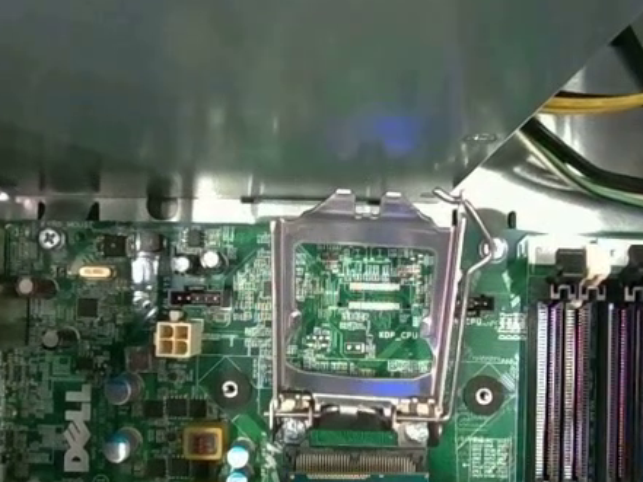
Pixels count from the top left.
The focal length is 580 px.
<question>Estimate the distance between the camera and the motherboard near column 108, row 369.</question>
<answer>6.8 in</answer>
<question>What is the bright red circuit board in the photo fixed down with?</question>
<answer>The circuit board is green, not red, and at least one screw can be seen in it.</answer>
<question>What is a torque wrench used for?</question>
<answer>It is used to tighten a bolt or nut to a set torque.</answer>
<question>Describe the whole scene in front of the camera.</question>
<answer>A green Dell circuit board sits inside a metal case, with a raised metal socket frame near the middle and memory slots on the right. A large smooth grey metal surface fills the upper part of the view. Yellow, black and green cables run through the top right corner.</answer>
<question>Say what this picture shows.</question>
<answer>It shows a close view of the inside of a computer, with an open metal processor socket frame on a green board.</answer>
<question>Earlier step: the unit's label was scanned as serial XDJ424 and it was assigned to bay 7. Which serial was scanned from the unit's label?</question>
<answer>The scanned serial was XDJ424.</answer>
